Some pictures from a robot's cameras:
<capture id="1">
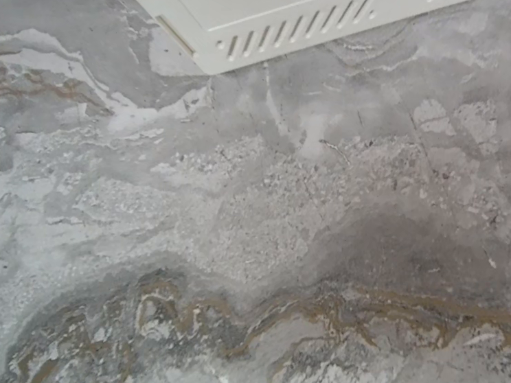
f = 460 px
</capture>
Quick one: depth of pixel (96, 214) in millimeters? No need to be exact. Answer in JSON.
{"estimate_mm": 210}
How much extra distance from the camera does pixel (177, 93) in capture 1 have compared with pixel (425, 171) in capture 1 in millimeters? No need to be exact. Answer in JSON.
{"estimate_mm": 46}
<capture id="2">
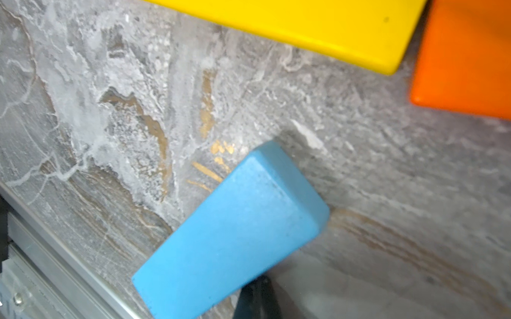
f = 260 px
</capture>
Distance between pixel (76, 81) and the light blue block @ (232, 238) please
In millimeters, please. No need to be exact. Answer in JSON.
{"estimate_mm": 107}
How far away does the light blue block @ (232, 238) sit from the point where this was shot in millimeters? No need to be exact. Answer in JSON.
{"estimate_mm": 81}
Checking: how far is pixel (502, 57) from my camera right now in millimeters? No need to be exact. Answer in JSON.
{"estimate_mm": 46}
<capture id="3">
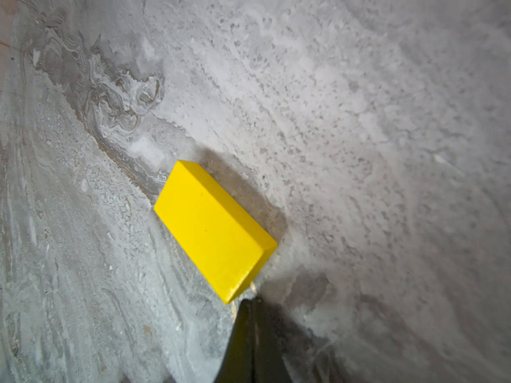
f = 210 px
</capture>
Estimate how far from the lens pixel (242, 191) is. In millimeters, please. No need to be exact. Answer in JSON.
{"estimate_mm": 104}
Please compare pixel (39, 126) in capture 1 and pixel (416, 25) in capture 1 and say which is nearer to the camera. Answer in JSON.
{"estimate": "pixel (416, 25) in capture 1"}
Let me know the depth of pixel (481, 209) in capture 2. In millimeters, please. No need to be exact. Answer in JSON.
{"estimate_mm": 63}
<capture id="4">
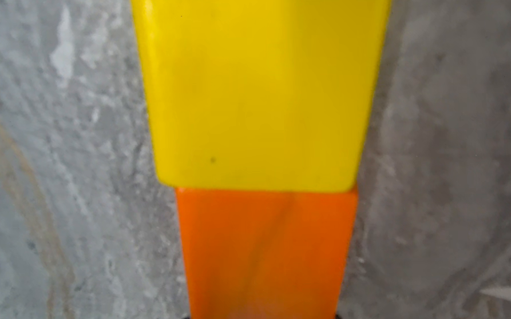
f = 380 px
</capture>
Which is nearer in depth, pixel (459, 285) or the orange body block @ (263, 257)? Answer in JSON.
{"estimate": "orange body block @ (263, 257)"}
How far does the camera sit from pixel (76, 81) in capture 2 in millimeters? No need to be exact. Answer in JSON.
{"estimate_mm": 123}
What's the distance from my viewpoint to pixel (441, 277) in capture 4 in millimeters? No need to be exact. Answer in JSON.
{"estimate_mm": 91}
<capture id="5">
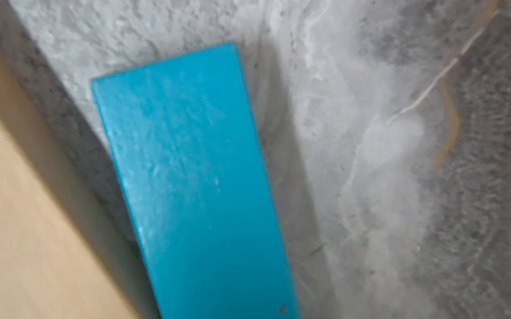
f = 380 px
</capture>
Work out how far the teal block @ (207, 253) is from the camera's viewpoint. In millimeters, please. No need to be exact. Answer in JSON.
{"estimate_mm": 80}
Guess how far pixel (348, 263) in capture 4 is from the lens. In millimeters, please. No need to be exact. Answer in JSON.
{"estimate_mm": 90}
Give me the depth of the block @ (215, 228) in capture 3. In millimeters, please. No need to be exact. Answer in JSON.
{"estimate_mm": 91}
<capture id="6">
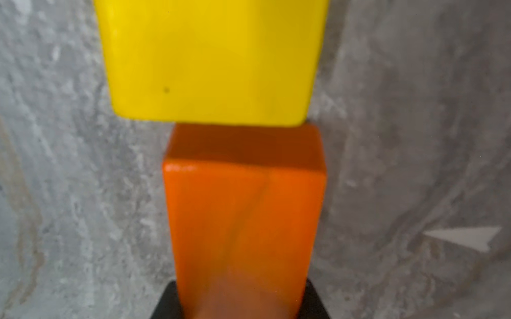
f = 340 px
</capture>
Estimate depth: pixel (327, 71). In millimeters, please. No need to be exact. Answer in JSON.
{"estimate_mm": 63}
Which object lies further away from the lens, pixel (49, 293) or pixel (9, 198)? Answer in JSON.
{"estimate": "pixel (49, 293)"}
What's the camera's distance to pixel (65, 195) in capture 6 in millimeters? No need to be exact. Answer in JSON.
{"estimate_mm": 83}
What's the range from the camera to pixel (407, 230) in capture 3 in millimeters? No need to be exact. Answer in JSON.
{"estimate_mm": 73}
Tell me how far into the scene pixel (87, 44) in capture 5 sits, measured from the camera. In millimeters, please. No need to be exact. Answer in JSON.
{"estimate_mm": 85}
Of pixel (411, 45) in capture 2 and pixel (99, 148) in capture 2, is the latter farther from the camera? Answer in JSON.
{"estimate": true}
